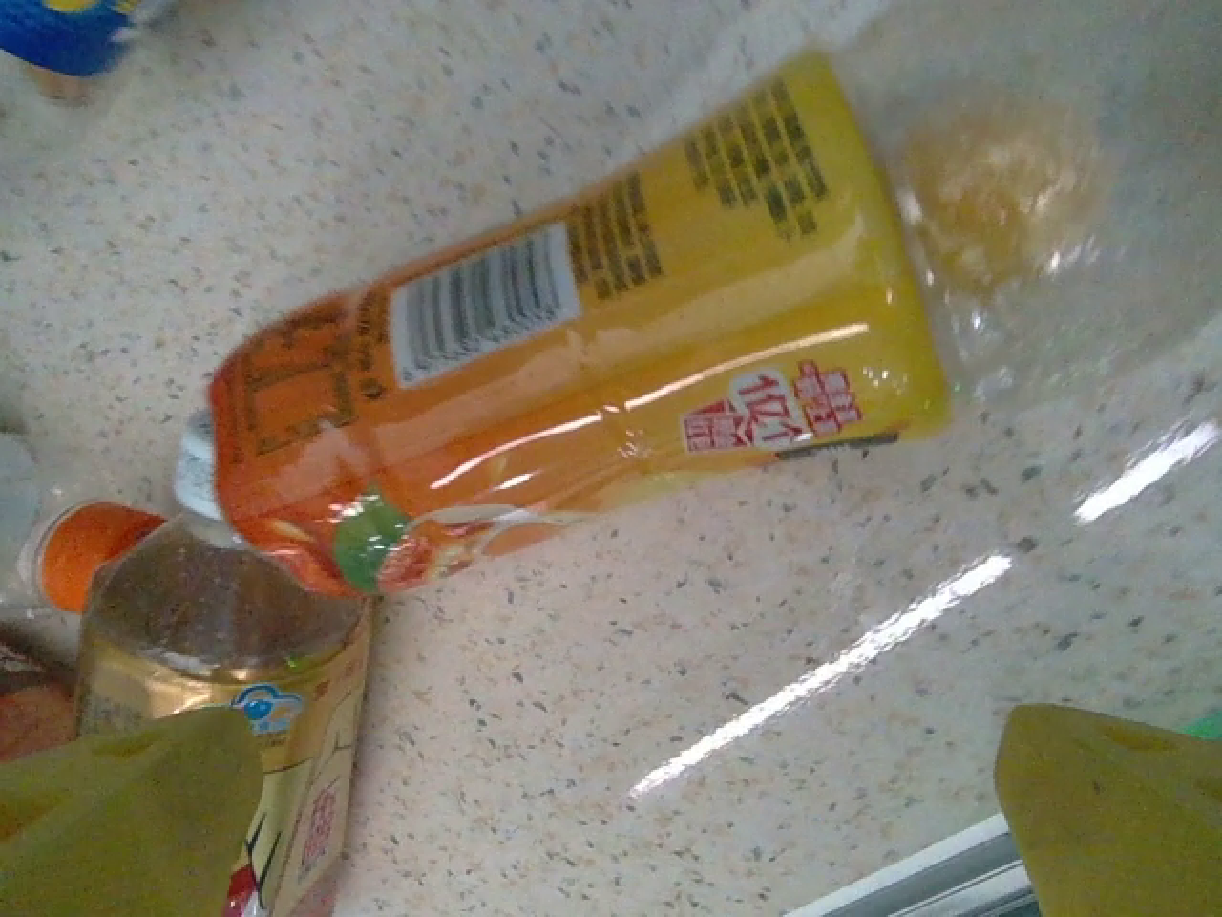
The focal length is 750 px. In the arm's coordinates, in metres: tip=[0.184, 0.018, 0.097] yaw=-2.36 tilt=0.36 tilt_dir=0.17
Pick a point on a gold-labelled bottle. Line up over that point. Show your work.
Gold-labelled bottle: pixel (230, 669)
Where the gripper would land: (733, 524)
Offset right in the picture ≈ -0.099 m
Offset up in the picture ≈ -0.024 m
Picture right, in the arm's axes = (cos(yaw), sin(yaw)) = (cos(-2.36), sin(-2.36)) = (-0.710, -0.704)
Picture up, in the arm's axes = (-sin(yaw), cos(yaw)) = (0.704, -0.710)
Move = offset right · picture right + offset up · picture up = -0.099 · (-0.710, -0.704) + (-0.024) · (0.704, -0.710) = (0.053, 0.087) m
Goal = tip + move = (0.184, 0.018) + (0.053, 0.087) = (0.237, 0.105) m
Distance to move = √(0.053² + 0.087²) = 0.102 m
Lined up before the move (within 0.02 m)? 0.102 ≥ 0.02, so no
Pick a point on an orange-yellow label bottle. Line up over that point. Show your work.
Orange-yellow label bottle: pixel (611, 363)
Where the gripper would land: (733, 524)
Offset right in the picture ≈ -0.010 m
Offset up in the picture ≈ 0.044 m
Picture right, in the arm's axes = (cos(yaw), sin(yaw)) = (cos(-2.36), sin(-2.36)) = (-0.710, -0.704)
Picture up, in the arm's axes = (-sin(yaw), cos(yaw)) = (0.704, -0.710)
Move = offset right · picture right + offset up · picture up = -0.010 · (-0.710, -0.704) + 0.044 · (0.704, -0.710) = (0.038, -0.024) m
Goal = tip + move = (0.184, 0.018) + (0.038, -0.024) = (0.222, -0.006) m
Distance to move = √(0.038² + (-0.024)²) = 0.045 m
Lined up before the move (within 0.02 m)? 0.045 ≥ 0.02, so no
